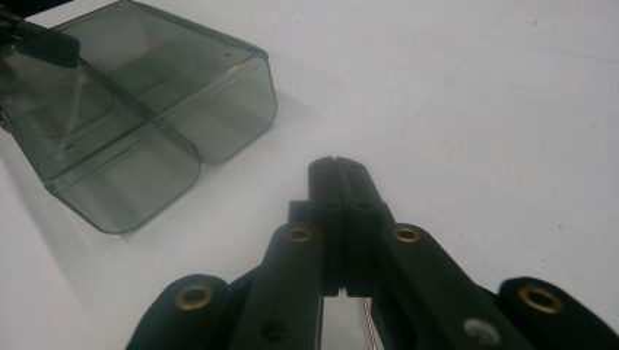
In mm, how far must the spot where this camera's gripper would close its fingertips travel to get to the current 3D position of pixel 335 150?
79

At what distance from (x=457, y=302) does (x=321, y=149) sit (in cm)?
14.4

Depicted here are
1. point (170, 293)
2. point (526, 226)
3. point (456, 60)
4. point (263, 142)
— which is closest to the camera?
point (170, 293)

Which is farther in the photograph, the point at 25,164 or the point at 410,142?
the point at 25,164

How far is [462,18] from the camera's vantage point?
0.278 m

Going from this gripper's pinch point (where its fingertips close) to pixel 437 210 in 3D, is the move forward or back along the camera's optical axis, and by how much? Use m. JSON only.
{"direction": "forward", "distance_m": 0.042}

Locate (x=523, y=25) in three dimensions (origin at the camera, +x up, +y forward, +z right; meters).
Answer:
(0.123, 0.259, 0.176)

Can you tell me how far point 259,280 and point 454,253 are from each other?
111 mm

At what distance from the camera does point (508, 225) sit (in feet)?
0.478

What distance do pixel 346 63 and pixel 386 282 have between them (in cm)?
21.3

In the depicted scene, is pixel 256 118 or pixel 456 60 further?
pixel 456 60

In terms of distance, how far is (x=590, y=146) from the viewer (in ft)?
0.560

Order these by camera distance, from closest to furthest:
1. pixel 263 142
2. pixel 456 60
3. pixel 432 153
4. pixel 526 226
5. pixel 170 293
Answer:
1. pixel 170 293
2. pixel 526 226
3. pixel 432 153
4. pixel 263 142
5. pixel 456 60

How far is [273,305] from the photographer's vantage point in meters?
0.052

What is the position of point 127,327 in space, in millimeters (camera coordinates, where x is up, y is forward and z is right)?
(-65, 134, -77)

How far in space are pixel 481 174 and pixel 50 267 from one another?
22.5 cm

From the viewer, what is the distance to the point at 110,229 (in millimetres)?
163

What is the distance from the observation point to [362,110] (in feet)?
0.689

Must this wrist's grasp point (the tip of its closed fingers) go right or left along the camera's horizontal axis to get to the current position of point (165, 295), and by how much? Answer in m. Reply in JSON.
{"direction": "left", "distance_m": 0.035}

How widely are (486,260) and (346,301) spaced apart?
64mm

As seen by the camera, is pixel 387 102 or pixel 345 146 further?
pixel 387 102

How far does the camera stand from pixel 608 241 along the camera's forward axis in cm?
13.6

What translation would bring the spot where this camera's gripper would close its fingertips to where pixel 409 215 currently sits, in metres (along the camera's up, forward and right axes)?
(-0.013, 0.042, 0.040)

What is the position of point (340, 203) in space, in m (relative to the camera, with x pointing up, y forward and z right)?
(-0.008, 0.083, 0.008)

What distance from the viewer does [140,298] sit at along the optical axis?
0.463 feet

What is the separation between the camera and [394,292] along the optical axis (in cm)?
6.3

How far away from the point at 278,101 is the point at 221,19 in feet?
0.544
